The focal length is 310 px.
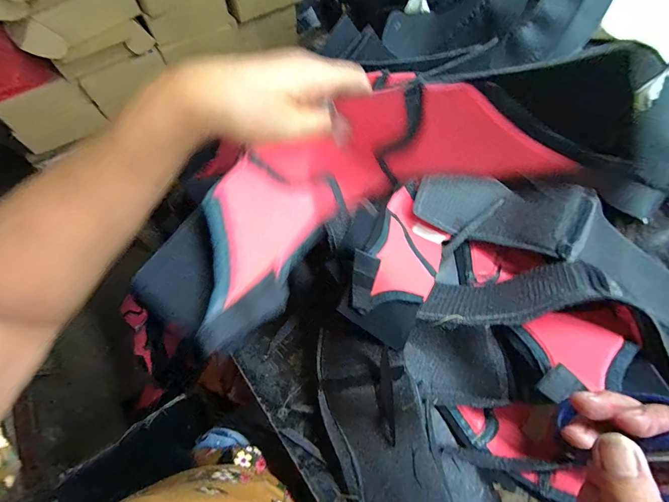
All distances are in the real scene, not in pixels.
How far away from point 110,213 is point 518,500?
45.5 centimetres

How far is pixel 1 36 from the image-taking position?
70.3cm

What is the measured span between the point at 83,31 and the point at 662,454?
3.566 ft

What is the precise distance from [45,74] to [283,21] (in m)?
0.624

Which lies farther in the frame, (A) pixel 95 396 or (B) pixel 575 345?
(A) pixel 95 396

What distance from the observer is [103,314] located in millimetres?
1132

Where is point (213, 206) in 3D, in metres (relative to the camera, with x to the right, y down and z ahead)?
(-0.081, -0.029, 0.209)

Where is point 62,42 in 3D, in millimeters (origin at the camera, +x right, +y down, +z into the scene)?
(-601, -462, 695)

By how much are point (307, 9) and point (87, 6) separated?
60.5 cm

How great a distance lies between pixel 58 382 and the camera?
1.071 meters

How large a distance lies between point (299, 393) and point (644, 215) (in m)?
0.503

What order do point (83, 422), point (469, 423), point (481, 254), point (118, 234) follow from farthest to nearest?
point (83, 422)
point (481, 254)
point (469, 423)
point (118, 234)

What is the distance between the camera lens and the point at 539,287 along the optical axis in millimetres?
326

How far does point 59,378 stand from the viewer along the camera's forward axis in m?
1.075

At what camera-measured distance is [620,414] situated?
6.76 inches

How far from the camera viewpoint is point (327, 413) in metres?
0.328

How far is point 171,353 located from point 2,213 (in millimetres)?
934

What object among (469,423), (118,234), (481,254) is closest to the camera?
(118,234)

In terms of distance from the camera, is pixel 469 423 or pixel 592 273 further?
pixel 469 423

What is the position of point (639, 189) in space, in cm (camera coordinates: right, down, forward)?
(40.8, -8.2, 42.1)

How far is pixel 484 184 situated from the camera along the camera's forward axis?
0.427m

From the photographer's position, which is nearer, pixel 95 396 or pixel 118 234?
pixel 118 234

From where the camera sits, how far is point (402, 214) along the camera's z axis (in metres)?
0.430
